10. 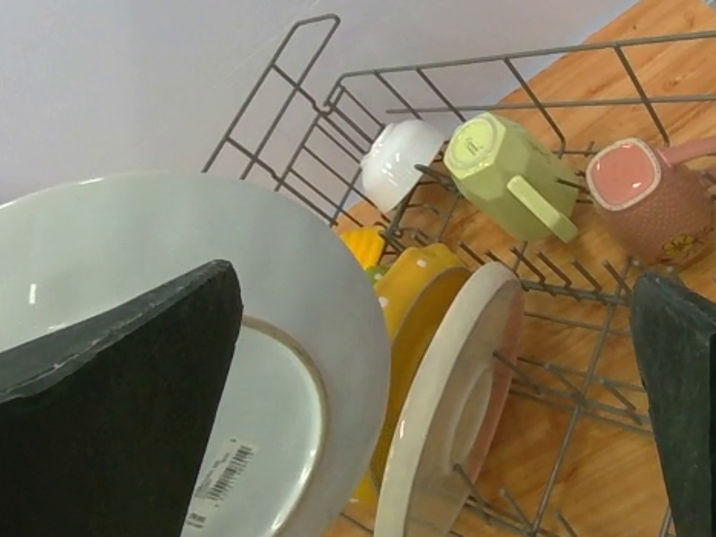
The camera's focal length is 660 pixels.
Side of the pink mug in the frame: right.
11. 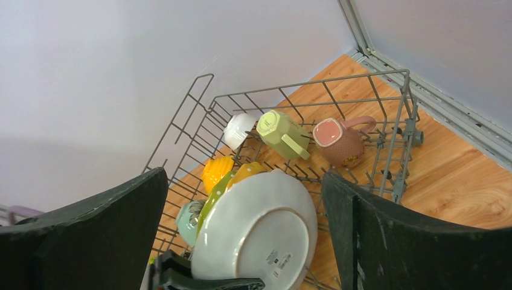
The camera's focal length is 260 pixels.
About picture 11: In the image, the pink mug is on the right.
